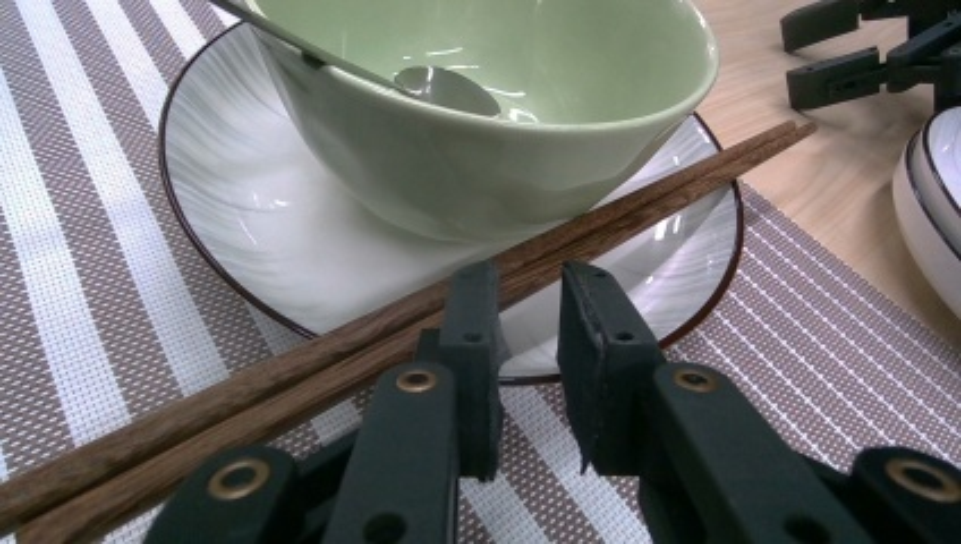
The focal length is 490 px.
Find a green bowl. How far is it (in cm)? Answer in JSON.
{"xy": [511, 148], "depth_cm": 9.6}
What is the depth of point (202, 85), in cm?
15.1
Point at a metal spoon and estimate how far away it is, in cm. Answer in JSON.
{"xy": [440, 85], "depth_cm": 17.6}
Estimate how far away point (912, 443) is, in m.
0.158
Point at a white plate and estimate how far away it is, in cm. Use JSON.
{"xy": [259, 227], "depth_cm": 14.3}
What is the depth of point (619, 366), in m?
0.073
